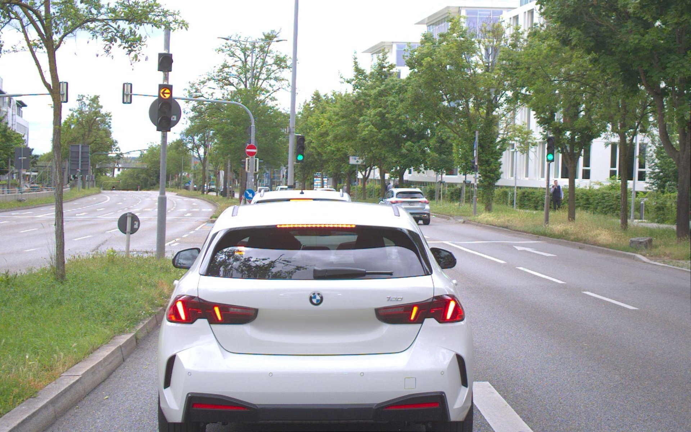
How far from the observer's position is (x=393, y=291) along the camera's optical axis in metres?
6.50

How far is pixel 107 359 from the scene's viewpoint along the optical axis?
10313 mm

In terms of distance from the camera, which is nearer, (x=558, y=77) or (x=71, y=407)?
(x=71, y=407)

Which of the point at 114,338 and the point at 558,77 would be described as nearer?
the point at 114,338

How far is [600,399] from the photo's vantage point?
9.38 metres

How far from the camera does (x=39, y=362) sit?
966cm

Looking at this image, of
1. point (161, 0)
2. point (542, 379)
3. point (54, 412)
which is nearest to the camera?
point (54, 412)

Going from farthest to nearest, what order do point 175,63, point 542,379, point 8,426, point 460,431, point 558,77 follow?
1. point 558,77
2. point 175,63
3. point 542,379
4. point 8,426
5. point 460,431

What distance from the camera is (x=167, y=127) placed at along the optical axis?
22.3m

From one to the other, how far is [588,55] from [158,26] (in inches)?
850

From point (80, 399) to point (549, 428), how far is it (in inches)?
130

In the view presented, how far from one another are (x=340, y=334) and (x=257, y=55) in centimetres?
7281

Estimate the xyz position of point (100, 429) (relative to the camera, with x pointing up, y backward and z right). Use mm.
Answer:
(-1425, -8127, -1602)

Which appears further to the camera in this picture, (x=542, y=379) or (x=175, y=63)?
(x=175, y=63)

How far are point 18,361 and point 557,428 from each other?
3822mm

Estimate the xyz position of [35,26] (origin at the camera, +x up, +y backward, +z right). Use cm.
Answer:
(239, -1601, -400)

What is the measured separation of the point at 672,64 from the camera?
3170 cm

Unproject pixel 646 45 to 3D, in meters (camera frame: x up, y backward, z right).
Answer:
(4.19, -31.32, 7.70)

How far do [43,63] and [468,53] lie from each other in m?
49.0

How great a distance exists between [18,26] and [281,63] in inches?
2416

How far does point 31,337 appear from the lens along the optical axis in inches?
428

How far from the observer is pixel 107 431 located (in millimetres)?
7978

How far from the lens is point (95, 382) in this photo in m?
9.34
